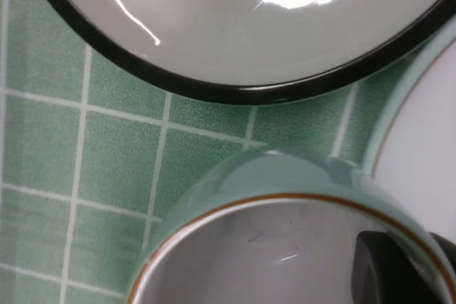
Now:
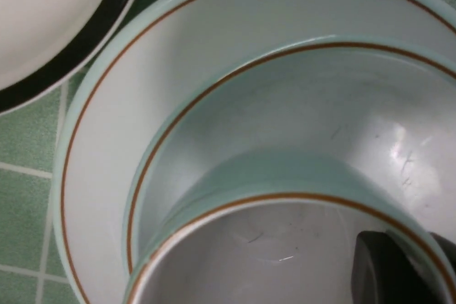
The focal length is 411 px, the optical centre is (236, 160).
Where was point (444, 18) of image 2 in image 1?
out of view
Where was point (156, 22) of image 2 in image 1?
out of view
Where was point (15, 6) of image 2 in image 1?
out of view
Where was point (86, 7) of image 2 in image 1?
out of view
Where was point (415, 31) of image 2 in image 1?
out of view
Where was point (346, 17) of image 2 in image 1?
out of view
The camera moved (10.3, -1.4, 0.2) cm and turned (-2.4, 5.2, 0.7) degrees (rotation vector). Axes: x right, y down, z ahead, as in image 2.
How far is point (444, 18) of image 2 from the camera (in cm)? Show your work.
Same point in image 1: out of view, so can't triangulate
Depth by eye ≈ 13.5 cm
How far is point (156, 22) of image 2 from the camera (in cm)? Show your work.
Same point in image 1: out of view, so can't triangulate
Depth by eye ≈ 13.8 cm
